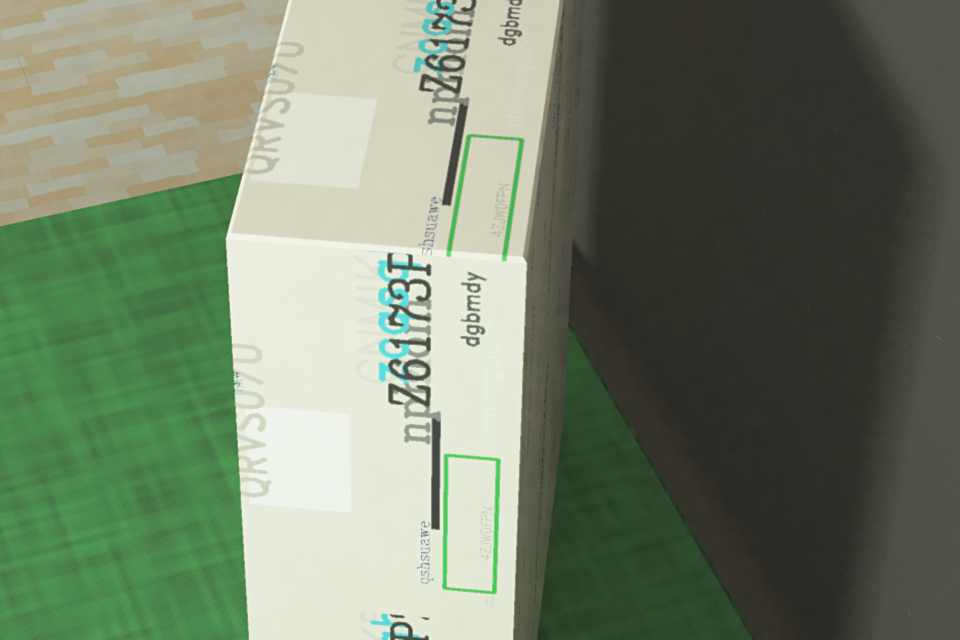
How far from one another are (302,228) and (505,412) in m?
0.056

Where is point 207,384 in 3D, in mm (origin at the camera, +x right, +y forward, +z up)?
(-77, 799, -18)

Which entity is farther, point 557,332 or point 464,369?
point 557,332

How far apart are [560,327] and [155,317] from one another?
155mm

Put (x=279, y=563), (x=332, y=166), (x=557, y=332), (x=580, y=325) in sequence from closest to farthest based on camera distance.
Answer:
(x=332, y=166), (x=279, y=563), (x=557, y=332), (x=580, y=325)

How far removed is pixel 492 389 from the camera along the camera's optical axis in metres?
0.546

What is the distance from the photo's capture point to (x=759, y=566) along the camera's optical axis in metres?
0.775

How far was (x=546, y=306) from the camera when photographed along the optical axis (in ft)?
2.045

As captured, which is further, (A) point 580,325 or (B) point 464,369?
(A) point 580,325

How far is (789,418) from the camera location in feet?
2.390

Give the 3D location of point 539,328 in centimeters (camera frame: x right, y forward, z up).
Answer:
(1.3, 59.8, -0.2)

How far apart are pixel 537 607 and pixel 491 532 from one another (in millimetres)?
146

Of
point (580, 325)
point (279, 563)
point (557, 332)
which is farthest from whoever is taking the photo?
point (580, 325)

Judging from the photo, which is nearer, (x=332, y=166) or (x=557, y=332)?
(x=332, y=166)

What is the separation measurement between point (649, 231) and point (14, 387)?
0.183m

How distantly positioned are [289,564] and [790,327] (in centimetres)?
18.0

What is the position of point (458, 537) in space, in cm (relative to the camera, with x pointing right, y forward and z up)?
(-0.4, 57.5, -4.4)

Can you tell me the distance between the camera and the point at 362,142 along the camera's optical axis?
548 millimetres

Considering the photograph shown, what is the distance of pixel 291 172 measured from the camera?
0.541m

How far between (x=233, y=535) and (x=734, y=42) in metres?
0.187

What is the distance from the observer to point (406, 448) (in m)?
0.559

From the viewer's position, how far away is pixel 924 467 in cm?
65.6

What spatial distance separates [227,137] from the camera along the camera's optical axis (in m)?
2.035
